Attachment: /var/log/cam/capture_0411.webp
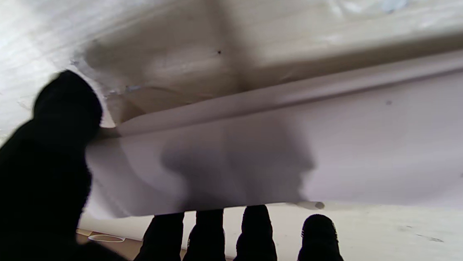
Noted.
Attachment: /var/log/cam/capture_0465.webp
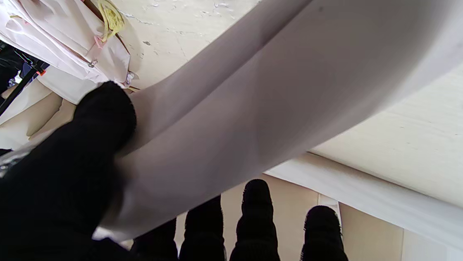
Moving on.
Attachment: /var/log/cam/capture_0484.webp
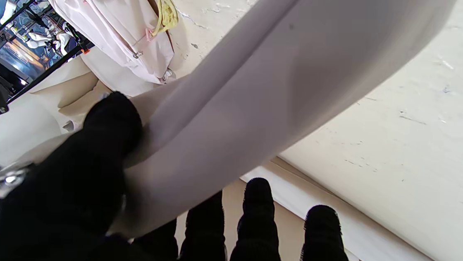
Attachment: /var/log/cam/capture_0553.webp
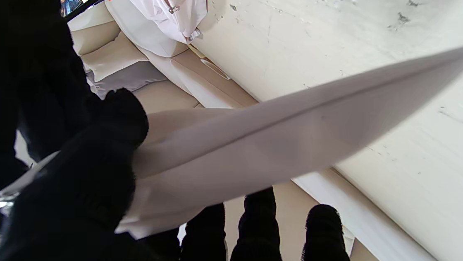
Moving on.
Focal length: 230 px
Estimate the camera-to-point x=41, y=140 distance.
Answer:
122 millimetres
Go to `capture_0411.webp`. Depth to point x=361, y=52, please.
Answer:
67 millimetres
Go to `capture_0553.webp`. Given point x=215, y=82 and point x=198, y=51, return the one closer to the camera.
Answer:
point x=215, y=82
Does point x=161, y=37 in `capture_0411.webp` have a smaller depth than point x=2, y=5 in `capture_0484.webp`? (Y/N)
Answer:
Y
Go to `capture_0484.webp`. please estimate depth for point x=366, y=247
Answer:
376 millimetres
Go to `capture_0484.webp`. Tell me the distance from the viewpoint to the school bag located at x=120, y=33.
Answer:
341 millimetres
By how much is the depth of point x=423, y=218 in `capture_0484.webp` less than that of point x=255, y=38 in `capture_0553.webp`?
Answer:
89 millimetres
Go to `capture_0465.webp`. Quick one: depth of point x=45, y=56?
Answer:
577 millimetres
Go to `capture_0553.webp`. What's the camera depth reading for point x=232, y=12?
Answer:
400 millimetres
